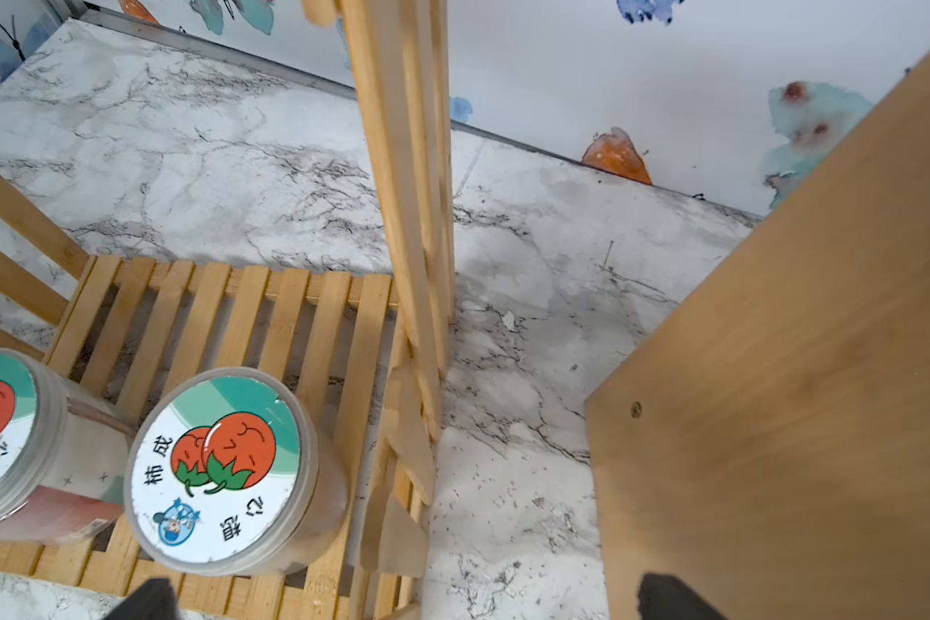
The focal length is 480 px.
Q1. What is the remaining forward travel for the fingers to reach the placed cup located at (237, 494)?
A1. about 9.1 cm

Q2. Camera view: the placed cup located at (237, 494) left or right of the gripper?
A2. left

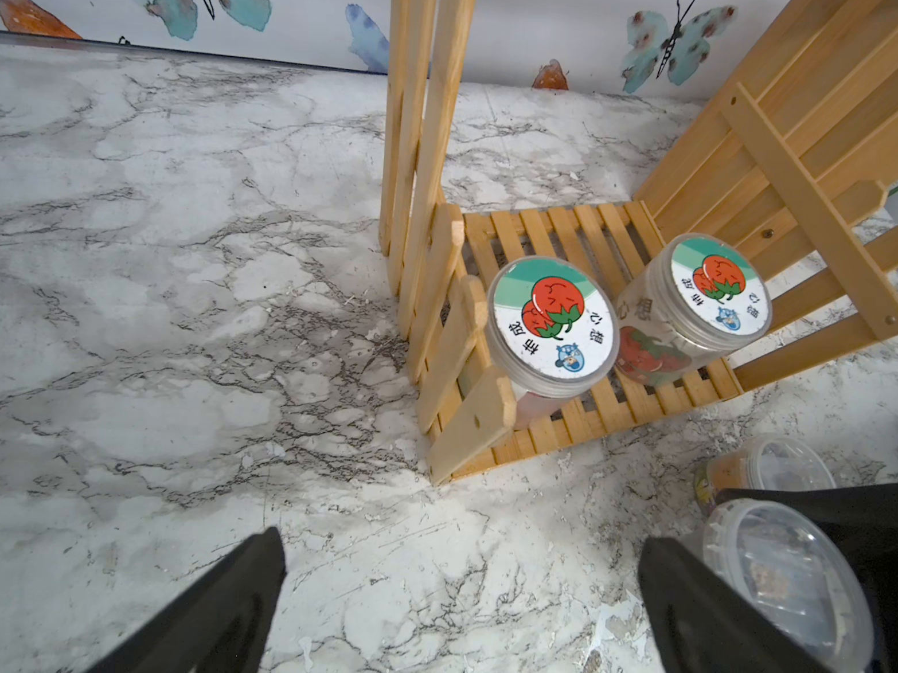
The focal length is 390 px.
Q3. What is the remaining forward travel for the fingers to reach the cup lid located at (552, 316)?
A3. about 14.2 cm

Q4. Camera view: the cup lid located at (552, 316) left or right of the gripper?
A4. right

